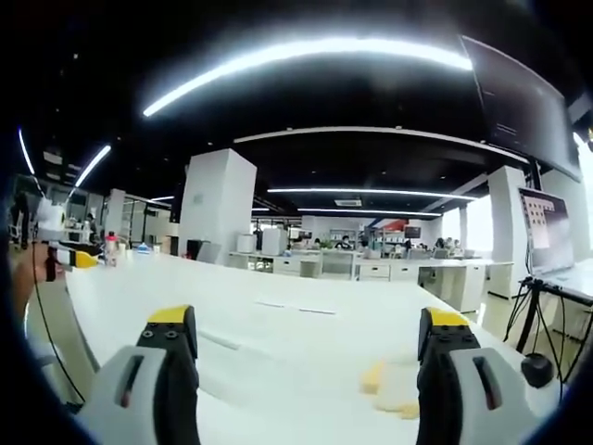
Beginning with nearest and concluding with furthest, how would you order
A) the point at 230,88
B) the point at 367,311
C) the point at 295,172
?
the point at 367,311, the point at 230,88, the point at 295,172

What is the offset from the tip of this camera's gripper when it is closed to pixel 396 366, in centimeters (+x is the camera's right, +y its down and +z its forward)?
(15.0, 20.1, 13.4)

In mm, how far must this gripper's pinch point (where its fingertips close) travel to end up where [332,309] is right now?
558

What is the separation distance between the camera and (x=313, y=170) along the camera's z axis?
428.5 centimetres

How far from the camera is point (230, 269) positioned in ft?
4.27

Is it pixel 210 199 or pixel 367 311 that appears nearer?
pixel 367 311

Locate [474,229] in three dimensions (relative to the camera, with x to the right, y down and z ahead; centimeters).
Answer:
(508.5, 10.0, 432.3)

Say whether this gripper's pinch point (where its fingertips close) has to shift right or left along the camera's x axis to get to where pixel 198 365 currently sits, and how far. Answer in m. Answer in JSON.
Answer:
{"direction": "left", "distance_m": 0.195}

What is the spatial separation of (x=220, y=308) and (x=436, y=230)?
6238 millimetres

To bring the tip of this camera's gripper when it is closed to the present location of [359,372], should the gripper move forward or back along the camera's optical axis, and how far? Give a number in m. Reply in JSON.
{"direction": "forward", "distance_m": 0.133}

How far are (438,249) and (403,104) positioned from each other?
344.2 centimetres

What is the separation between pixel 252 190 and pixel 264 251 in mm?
1728

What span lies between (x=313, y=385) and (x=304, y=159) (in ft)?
13.04

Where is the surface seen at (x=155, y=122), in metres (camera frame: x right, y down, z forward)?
(-2.564, -1.740, 2.181)

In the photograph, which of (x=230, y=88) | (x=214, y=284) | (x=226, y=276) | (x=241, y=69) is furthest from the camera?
(x=230, y=88)

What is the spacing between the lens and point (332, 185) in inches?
201.03

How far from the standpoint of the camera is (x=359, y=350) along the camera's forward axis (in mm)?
338

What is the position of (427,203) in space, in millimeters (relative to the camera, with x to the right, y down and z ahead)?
(3656, -690, 5131)

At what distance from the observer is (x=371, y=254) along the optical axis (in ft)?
10.40

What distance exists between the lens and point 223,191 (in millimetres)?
3078

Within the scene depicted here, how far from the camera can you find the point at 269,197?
5.53m

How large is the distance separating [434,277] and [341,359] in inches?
142.09

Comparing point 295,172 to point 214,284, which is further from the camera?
point 295,172

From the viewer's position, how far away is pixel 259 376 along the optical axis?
239 mm

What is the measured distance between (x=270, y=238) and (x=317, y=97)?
2.06 metres

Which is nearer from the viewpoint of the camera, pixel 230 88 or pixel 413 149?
pixel 230 88

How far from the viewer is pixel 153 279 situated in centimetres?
66.4
